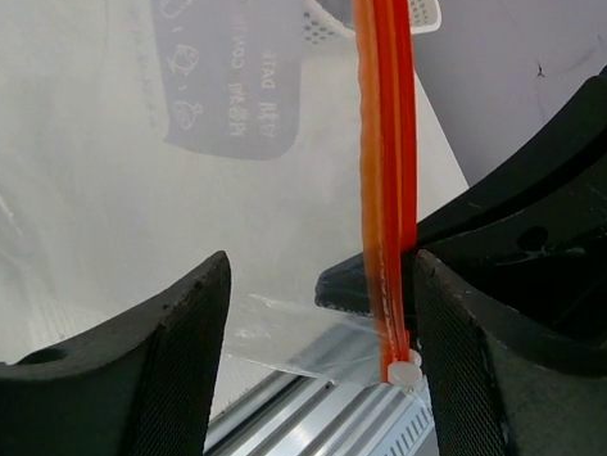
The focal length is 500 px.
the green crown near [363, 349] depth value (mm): No green crown in this image
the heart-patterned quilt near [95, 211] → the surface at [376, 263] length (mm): Heart-patterned quilt not visible
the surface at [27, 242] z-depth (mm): 326
